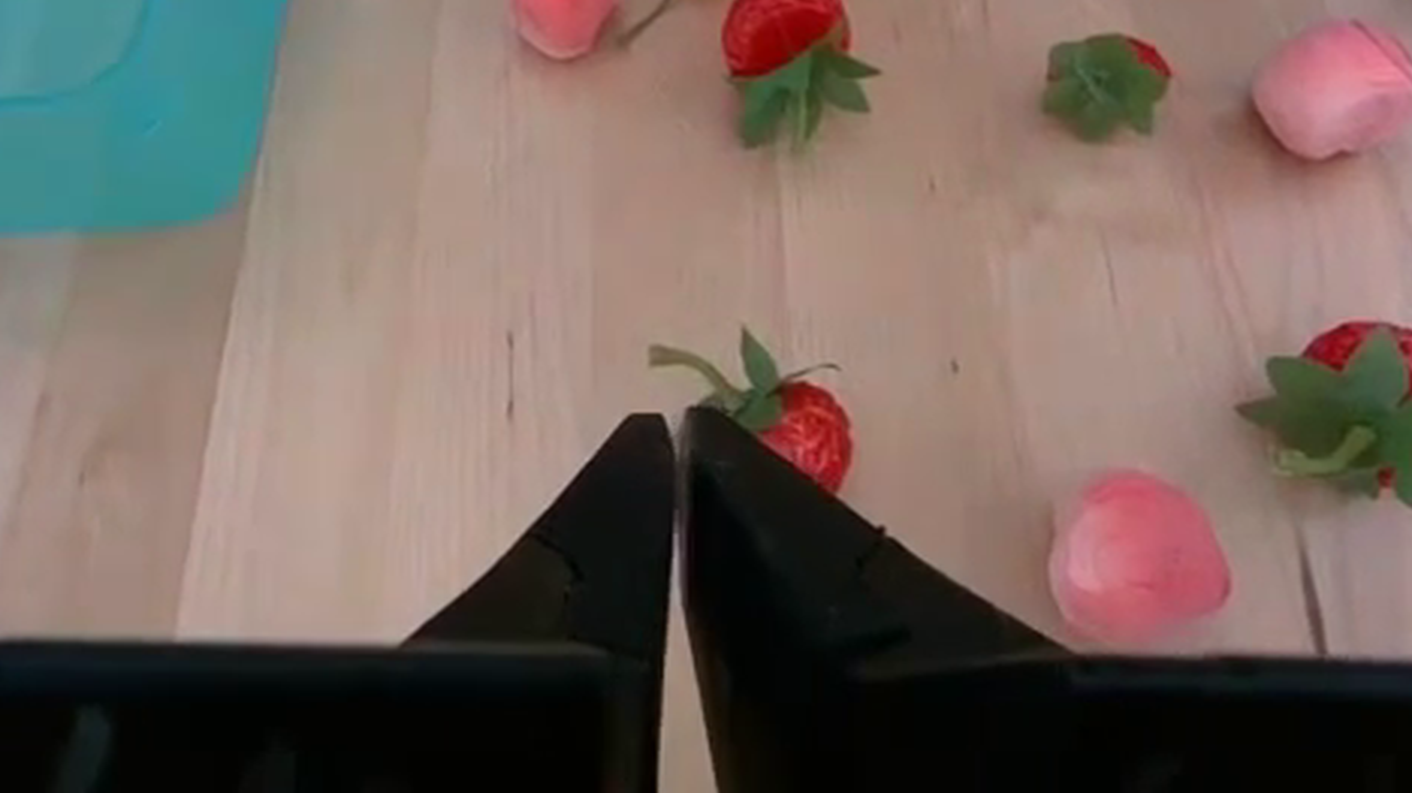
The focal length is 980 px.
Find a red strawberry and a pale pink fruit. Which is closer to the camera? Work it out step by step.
Red strawberry: at (1371, 414), depth ≈ 18.0 cm
Pale pink fruit: at (1338, 85), depth ≈ 21.1 cm
Comparison: 18.0 < 21.1
Closer: red strawberry
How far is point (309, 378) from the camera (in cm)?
23.4
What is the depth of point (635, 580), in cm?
6.8
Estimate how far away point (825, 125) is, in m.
0.250
